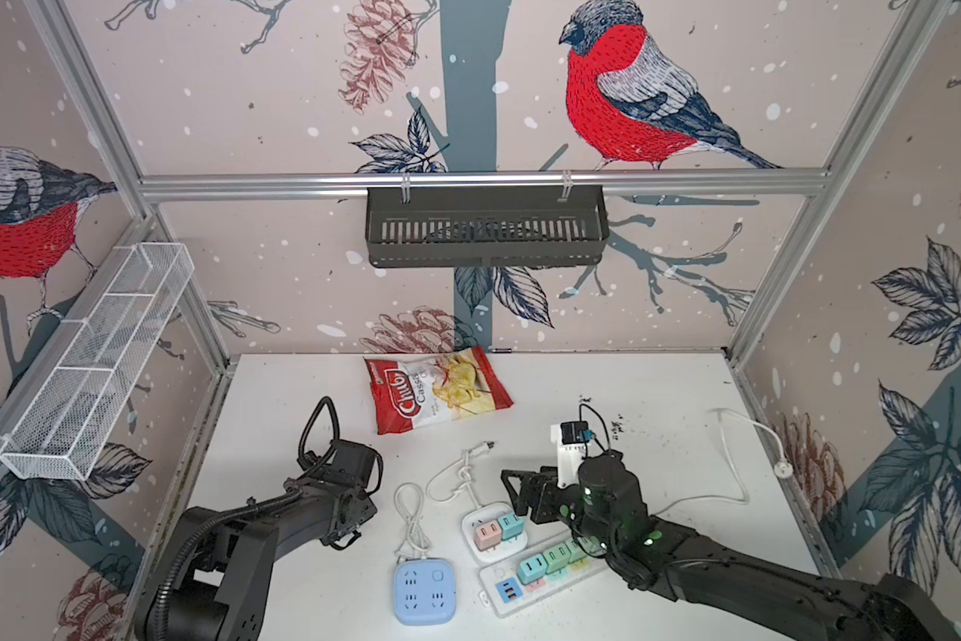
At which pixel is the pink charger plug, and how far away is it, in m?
(487, 537), 0.875 m
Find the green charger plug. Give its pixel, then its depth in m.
(554, 559), 0.849 m
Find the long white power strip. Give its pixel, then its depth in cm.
(561, 580), 87.1 cm
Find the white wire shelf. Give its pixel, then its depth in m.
(144, 286), 0.924 m
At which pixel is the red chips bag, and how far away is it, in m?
(408, 392), 1.098 m
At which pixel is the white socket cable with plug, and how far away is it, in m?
(485, 446), 1.046 m
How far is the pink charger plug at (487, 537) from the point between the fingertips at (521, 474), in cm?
12.2
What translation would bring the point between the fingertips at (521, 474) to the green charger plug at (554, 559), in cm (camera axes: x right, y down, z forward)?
5.2, 13.4, 0.3
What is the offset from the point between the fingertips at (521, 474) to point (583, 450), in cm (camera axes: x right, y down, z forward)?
7.0, -4.7, -10.8
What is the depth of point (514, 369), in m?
1.218
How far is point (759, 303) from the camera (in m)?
1.142
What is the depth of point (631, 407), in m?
1.145
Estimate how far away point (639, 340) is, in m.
1.263
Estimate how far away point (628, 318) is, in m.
1.214
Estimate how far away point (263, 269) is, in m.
1.104
